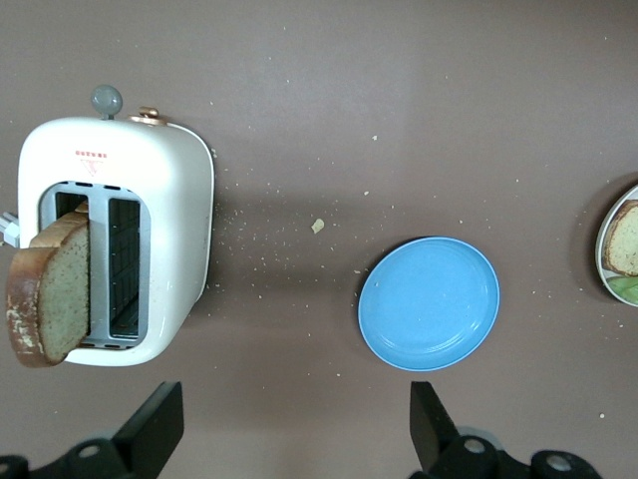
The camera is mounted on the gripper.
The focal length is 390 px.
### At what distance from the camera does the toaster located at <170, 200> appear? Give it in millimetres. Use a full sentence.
Measured from the camera, the toaster located at <170, 200> is 326 millimetres away.

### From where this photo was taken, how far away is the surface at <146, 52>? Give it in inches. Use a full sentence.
From the lens, the surface at <146, 52> is about 17.0 inches away.

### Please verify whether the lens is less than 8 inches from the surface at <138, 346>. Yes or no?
No

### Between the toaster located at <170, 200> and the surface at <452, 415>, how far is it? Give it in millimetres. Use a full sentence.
In the real scene, the surface at <452, 415> and the toaster located at <170, 200> are separated by 531 millimetres, point to point.

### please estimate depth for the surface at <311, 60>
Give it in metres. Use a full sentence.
The range from the camera to the surface at <311, 60> is 0.451 metres.

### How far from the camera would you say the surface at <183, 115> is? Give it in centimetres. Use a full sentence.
From the viewpoint of this photo, the surface at <183, 115> is 45.3 centimetres away.

